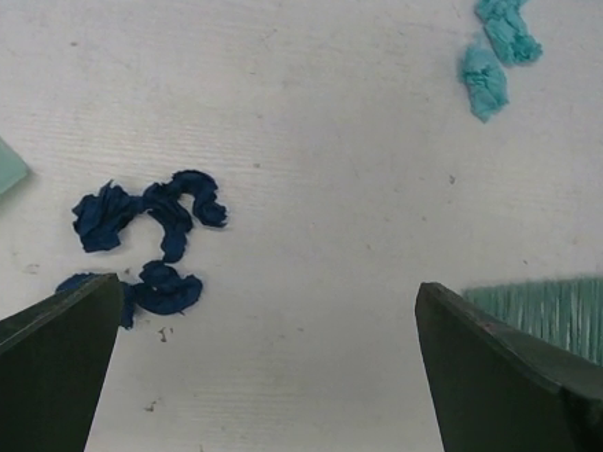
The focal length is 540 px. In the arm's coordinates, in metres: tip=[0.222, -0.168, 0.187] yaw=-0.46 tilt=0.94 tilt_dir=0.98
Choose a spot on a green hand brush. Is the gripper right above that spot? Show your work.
Green hand brush: pixel (584, 315)
Going straight down, the gripper lands at: (228, 268)
Error right in the picture ≈ 0.230 m
Error up in the picture ≈ -0.029 m
Picture right, in the arm's axes = (cos(yaw), sin(yaw)) = (cos(-0.46), sin(-0.46)) = (0.896, -0.444)
Picture up, in the arm's axes = (-sin(yaw), cos(yaw)) = (0.444, 0.896)
Move = error right · picture right + error up · picture up = 0.230 · (0.896, -0.444) + (-0.029) · (0.444, 0.896) = (0.193, -0.128) m
New position = tip + move = (0.222, -0.168) + (0.193, -0.128) = (0.415, -0.296) m
Length of the move = √(0.193² + (-0.128)²) = 0.232 m
Lined up (within 0.02 m)? 0.232 ≥ 0.02, so no
